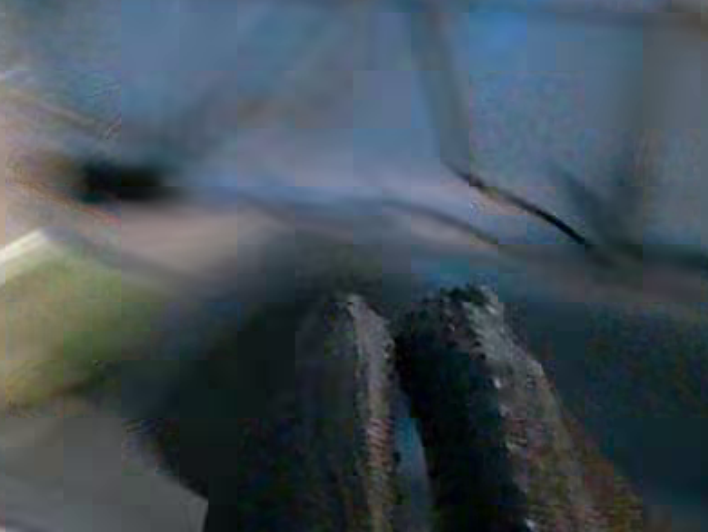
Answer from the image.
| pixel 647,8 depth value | 529 mm. |
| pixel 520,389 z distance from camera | 74 mm. |
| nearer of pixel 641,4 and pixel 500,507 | Pixel 500,507. |
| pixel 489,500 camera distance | 66 mm. |
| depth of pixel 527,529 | 62 mm. |
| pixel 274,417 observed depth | 73 mm. |
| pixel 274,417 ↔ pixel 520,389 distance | 25 mm. |
